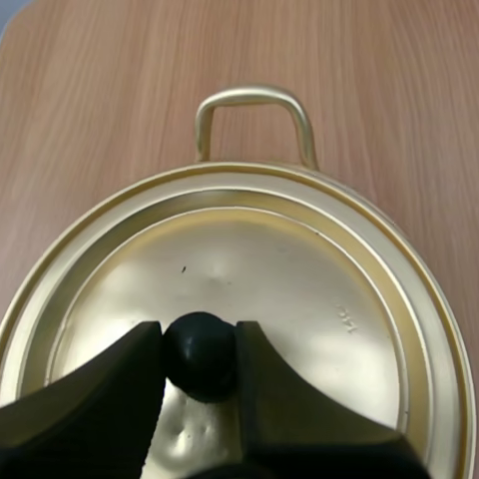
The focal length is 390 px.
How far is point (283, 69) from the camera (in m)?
0.279
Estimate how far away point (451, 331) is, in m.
0.134
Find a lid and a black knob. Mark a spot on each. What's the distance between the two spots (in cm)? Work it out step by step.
Lid: at (272, 244), depth: about 15.7 cm
Black knob: at (200, 346), depth: about 11.3 cm
Difference across the image: about 3.8 cm
Depth difference = 15.7 - 11.3 = 4.4 cm
Total distance = sqrt(difference across the image^2 + depth difference^2) = sqrt(3.8^2 + 4.4^2) = 5.8 cm
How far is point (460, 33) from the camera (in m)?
0.265
